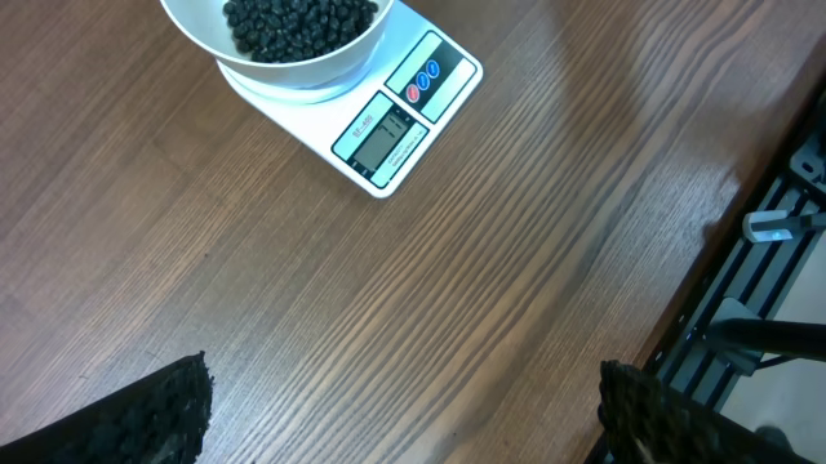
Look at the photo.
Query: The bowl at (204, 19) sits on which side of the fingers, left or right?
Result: Hmm, left.
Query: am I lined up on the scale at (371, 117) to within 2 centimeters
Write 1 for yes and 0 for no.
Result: 0
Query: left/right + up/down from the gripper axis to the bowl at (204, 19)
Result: It's 0.156 meters to the left and 0.079 meters up in the gripper's frame.
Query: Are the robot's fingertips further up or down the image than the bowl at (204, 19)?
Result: The robot's fingertips are further down in the image.
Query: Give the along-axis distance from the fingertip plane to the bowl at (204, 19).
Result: I'd say 0.274 meters.
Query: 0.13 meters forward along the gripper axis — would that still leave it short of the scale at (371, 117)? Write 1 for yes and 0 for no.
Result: 1
